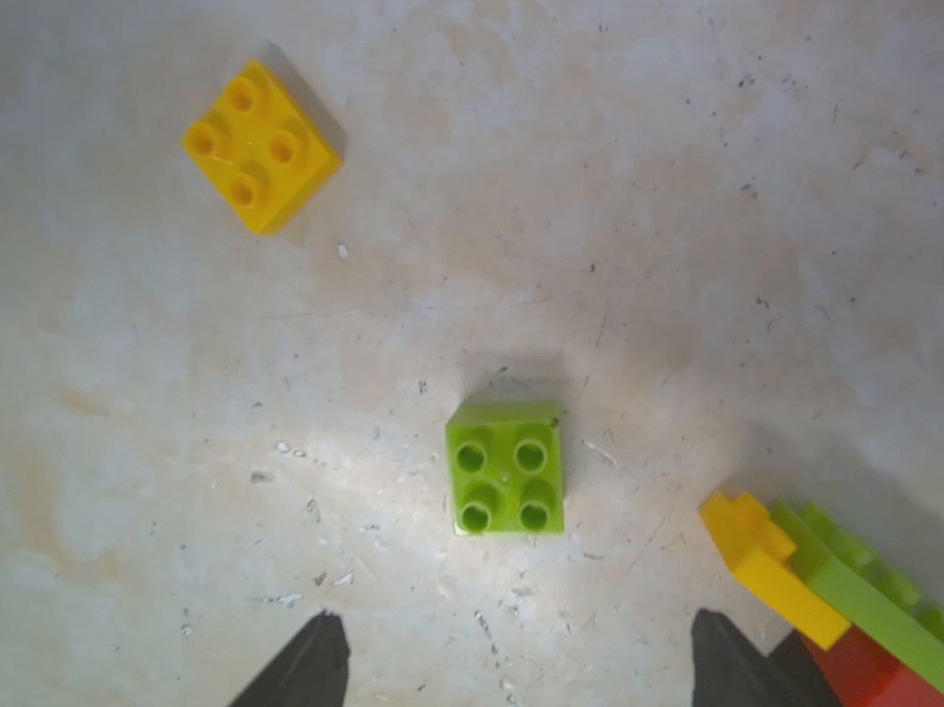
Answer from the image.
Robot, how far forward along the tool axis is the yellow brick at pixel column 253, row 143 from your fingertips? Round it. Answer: Around 8 centimetres.
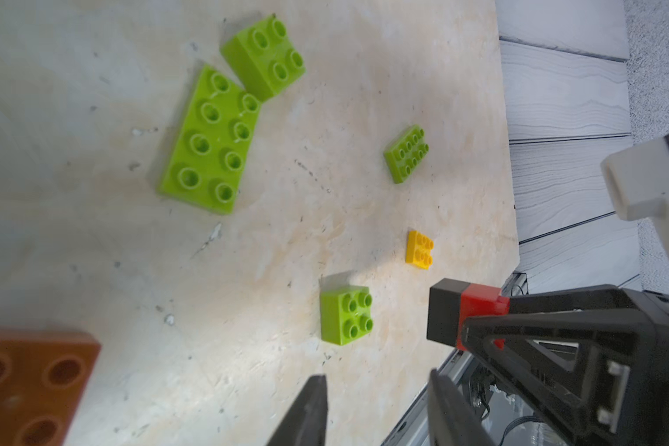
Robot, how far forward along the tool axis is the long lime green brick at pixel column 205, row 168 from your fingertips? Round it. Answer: Around 7 centimetres.
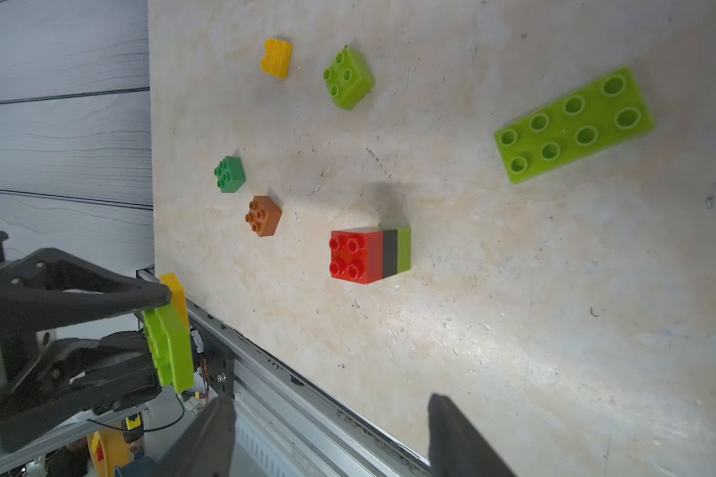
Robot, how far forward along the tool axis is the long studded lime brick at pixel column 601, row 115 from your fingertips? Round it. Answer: Around 10 centimetres.
